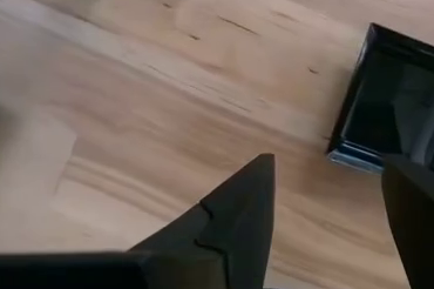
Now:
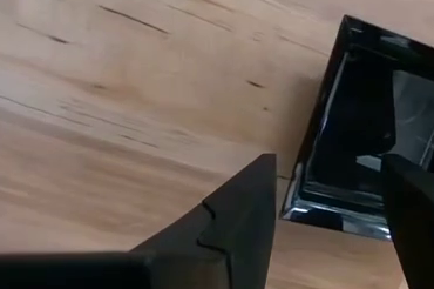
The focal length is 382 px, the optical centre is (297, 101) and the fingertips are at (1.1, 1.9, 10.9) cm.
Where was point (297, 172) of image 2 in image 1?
[335, 134]
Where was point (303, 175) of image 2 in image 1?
[340, 136]
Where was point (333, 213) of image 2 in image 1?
[362, 161]
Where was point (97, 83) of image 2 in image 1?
[214, 65]
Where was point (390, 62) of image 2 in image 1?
[404, 57]
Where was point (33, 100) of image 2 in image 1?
[175, 74]
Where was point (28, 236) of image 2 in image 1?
[159, 164]
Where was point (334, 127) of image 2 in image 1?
[363, 101]
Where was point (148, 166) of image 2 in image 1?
[238, 122]
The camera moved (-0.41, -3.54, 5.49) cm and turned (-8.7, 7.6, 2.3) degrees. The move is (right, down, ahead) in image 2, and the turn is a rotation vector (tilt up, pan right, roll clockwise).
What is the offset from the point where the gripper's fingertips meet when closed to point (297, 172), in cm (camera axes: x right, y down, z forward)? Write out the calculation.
Match in image 1: (335, 134)
Lens distortion: small
Without the rotation = (335, 134) rotated by (8.7, -7.6, -2.3) degrees = (284, 75)
Shift in y = 75 - 172 = -97 px
Pixels from centre = 75 - 101 = -26 px
Depth = (focal length × move down - pixels from centre × move ahead) / shift = (382 × (-3.54) - (-26) × 5.49) / (-97) = (-1352.28 - (-142.74)) / (-97) = -1209.54 / (-97) = 12.5 cm
Right of the camera = (x - centre x) × depth / focal length = (297 - 297) × 12.5 / 382 = 0.0 cm
Down from the camera = (y - centre y) × depth / focal length = (172 - 101) × 12.5 / 382 = 2.3 cm
Offset = (right, down, depth) - fingertips = (0.0, 2.3, 12.5) - (1.1, 1.9, 10.9) = (-1.1, 0.4, 1.6) cm
Between the fingers? maybe
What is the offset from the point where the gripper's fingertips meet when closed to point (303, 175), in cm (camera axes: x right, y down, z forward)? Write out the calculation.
Match in image 1: (340, 136)
Lens distortion: small
Without the rotation = (340, 136) rotated by (8.7, -7.6, -2.3) degrees = (289, 77)
Shift in y = 77 - 175 = -98 px
Pixels from centre = 77 - 101 = -24 px
Depth = (focal length × move down - pixels from centre × move ahead) / shift = (382 × (-3.54) - (-24) × 5.49) / (-98) = (-1352.28 - (-131.76)) / (-98) = -1220.52 / (-98) = 12.5 cm
Right of the camera = (x - centre x) × depth / focal length = (303 - 297) × 12.5 / 382 = 0.2 cm
Down from the camera = (y - centre y) × depth / focal length = (175 - 101) × 12.5 / 382 = 2.4 cm
Offset = (right, down, depth) - fingertips = (0.2, 2.4, 12.5) - (1.1, 1.9, 10.9) = (-0.9, 0.5, 1.6) cm
Between the fingers? maybe
